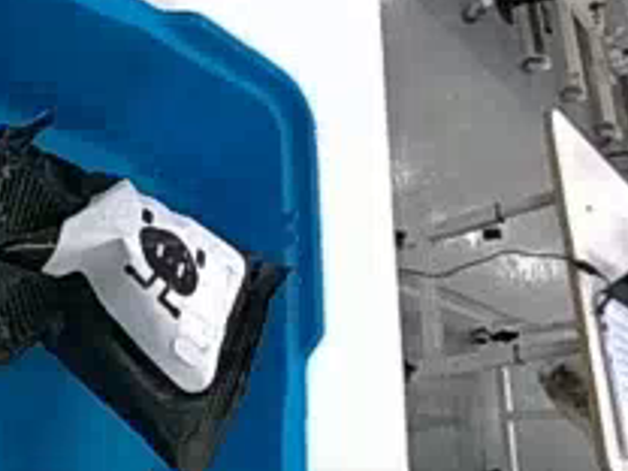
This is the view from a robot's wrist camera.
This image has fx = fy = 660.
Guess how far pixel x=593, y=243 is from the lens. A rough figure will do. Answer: Looks like 109 cm.
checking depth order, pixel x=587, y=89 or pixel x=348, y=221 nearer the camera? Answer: Going with pixel x=348, y=221.
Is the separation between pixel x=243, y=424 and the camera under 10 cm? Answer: No.
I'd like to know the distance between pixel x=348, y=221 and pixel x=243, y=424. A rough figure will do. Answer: That's roughly 21 cm.
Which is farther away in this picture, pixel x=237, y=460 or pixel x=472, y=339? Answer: That would be pixel x=472, y=339.
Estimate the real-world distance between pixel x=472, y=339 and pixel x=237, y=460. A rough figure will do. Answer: Around 208 cm, point to point.
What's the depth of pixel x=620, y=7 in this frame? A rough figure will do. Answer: 469 cm or so.
